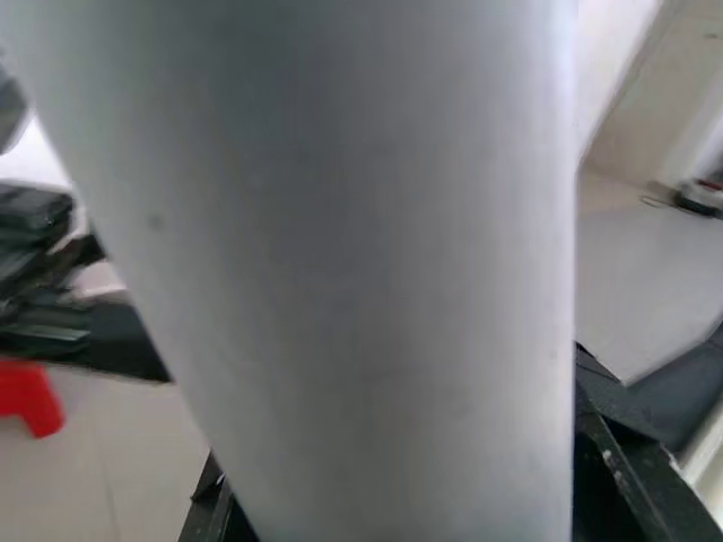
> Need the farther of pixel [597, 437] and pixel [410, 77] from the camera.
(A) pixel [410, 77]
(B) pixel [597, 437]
B
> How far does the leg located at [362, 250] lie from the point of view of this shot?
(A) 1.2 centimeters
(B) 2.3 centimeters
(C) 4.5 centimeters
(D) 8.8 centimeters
C
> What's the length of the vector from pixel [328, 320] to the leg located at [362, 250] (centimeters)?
0.9 centimeters
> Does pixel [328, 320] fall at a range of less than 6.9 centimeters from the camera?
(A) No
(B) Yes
B
